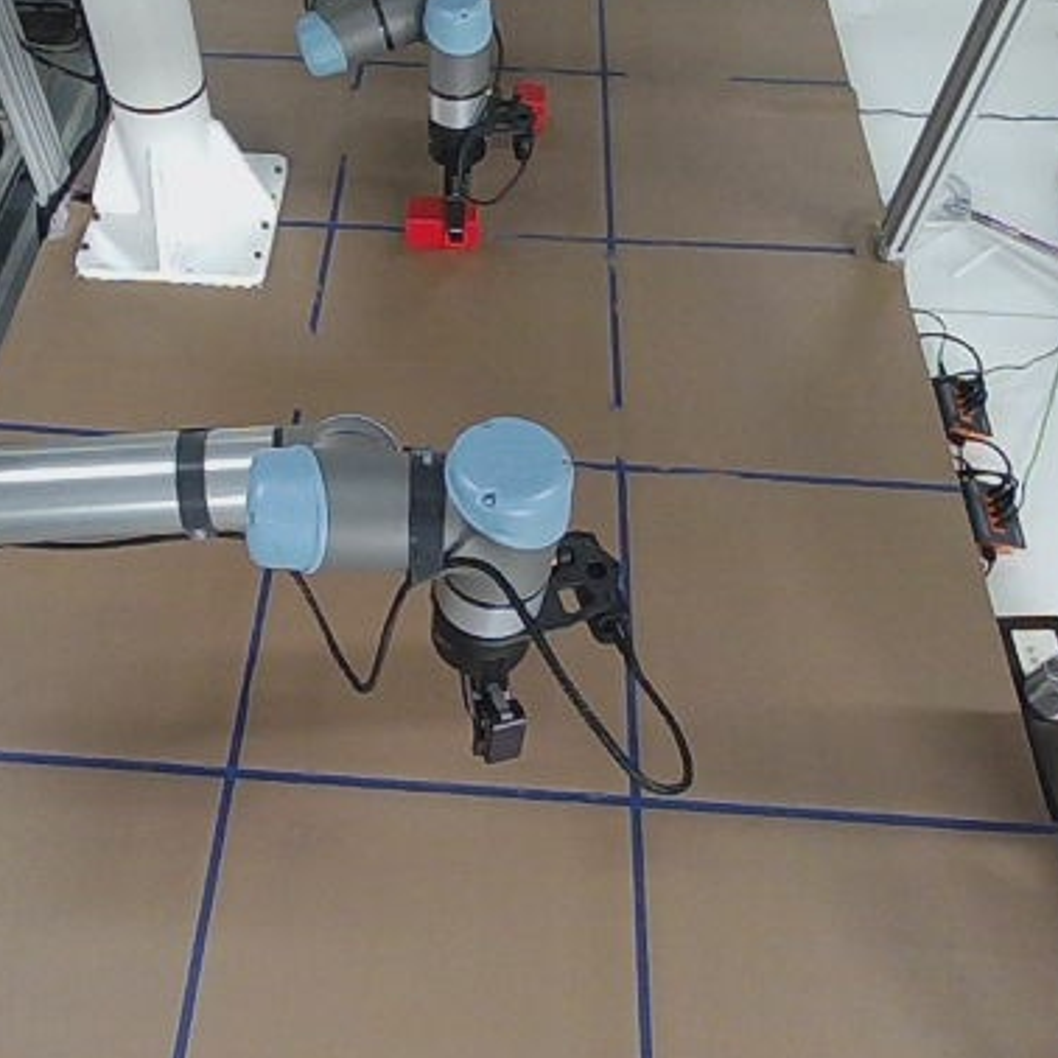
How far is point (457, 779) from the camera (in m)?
1.017
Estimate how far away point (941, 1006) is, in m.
0.907
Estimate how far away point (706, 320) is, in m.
1.381
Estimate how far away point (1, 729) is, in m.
1.052
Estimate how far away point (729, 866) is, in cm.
97.4
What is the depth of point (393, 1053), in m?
0.883
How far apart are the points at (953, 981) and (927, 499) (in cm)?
53.1
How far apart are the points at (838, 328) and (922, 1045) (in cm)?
84.9
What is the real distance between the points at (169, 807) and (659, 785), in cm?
48.0
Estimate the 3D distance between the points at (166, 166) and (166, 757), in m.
0.750
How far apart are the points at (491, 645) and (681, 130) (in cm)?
118.0
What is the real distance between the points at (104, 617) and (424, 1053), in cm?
54.5
